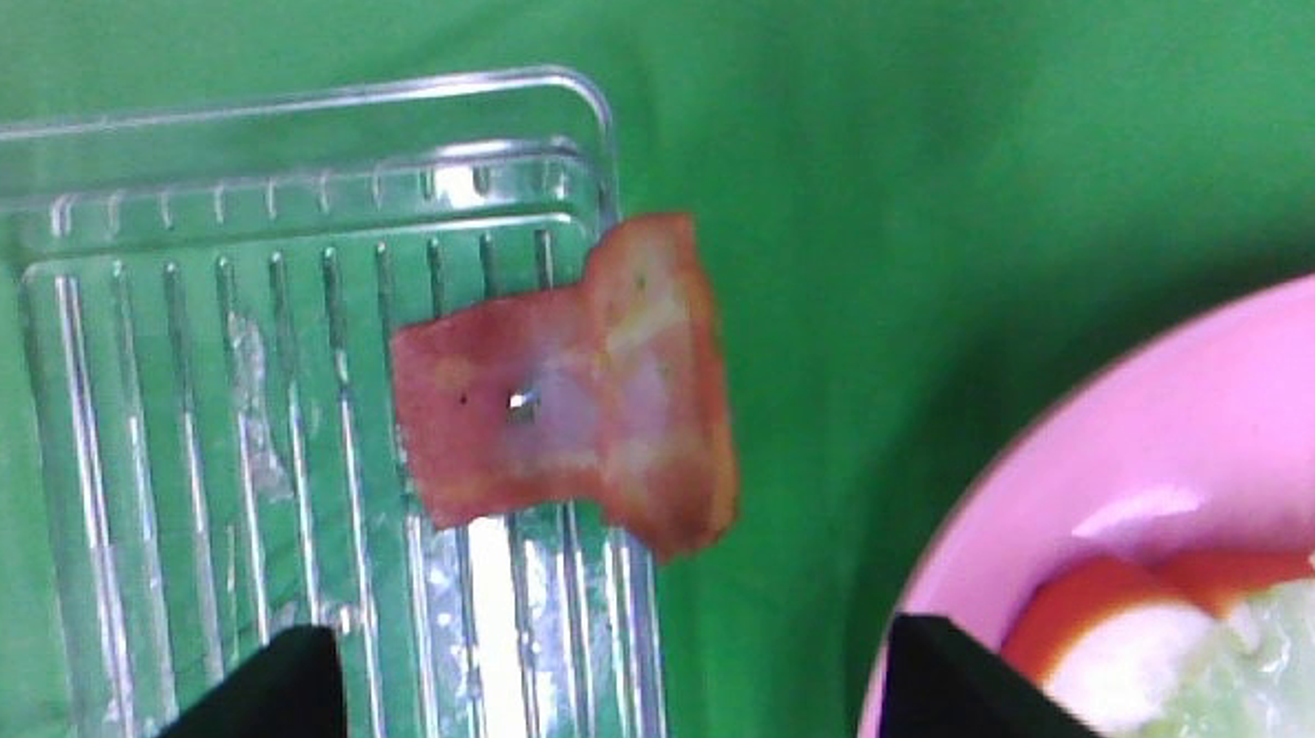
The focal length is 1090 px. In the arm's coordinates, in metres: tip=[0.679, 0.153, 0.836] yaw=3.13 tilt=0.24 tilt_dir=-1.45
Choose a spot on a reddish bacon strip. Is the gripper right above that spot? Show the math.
Reddish bacon strip: at (571, 383)
Going straight down, the gripper lands at: (614, 504)
Gap right in the image ≈ -0.009 m
Gap up in the image ≈ 0.024 m
Image right, in the arm's axes = (cos(yaw), sin(yaw)) = (cos(3.13), sin(3.13)) = (-1.000, 0.012)
Image up, in the arm's axes = (-sin(yaw), cos(yaw)) = (-0.012, -1.000)
Move = gap right · image right + gap up · image up = -0.009 · (-1.000, 0.012) + 0.024 · (-0.012, -1.000) = (0.009, -0.024) m
Goal = tip + move = (0.679, 0.153) + (0.009, -0.024) = (0.688, 0.129) m
Distance to move = √(0.009² + (-0.024)²) = 0.026 m
Lined up (within 0.02 m)? 0.026 ≥ 0.02, so no
